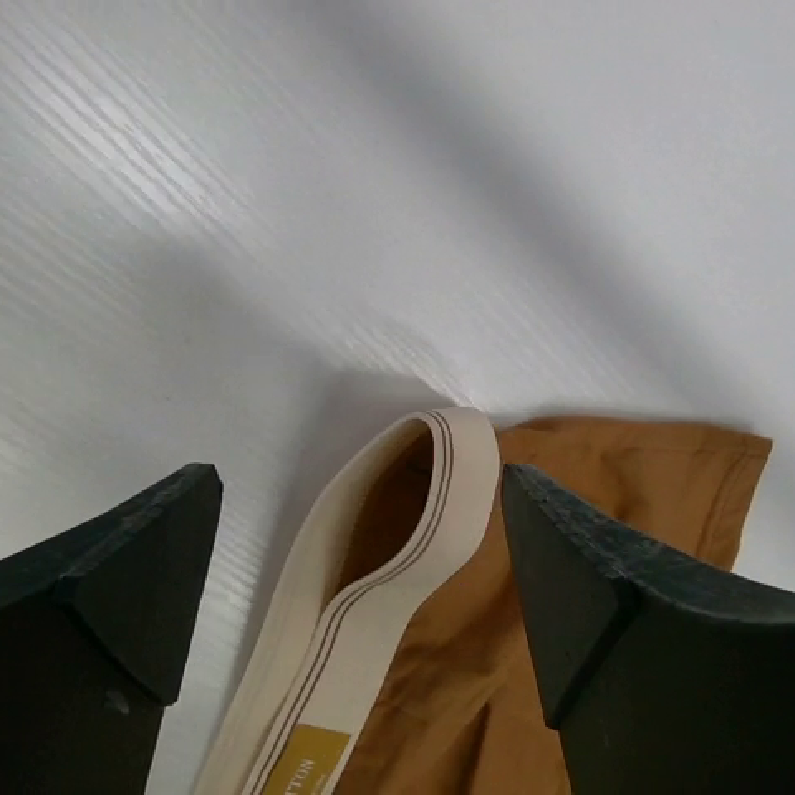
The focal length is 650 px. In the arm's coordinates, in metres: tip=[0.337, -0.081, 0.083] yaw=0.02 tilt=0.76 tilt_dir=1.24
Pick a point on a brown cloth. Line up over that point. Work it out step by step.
Brown cloth: at (454, 727)
Where the gripper would land: (298, 414)
Error right in the image: about 0.059 m
Error up in the image: about -0.136 m
Image right, in the arm's axes = (cos(yaw), sin(yaw)) = (cos(0.02), sin(0.02)) = (1.000, 0.020)
Image up, in the arm's axes = (-sin(yaw), cos(yaw)) = (-0.020, 1.000)
Move = error right * image right + error up * image up = 0.059 * (1.000, 0.020) + (-0.136) * (-0.020, 1.000) = (0.062, -0.135) m
Target = tip + move = (0.337, -0.081) + (0.062, -0.135) = (0.399, -0.216) m
Length of the move = sqrt(0.062^2 + (-0.135)^2) = 0.149 m
Lined up to begin with (within 0.02 m)? 0.149 >= 0.02, so no
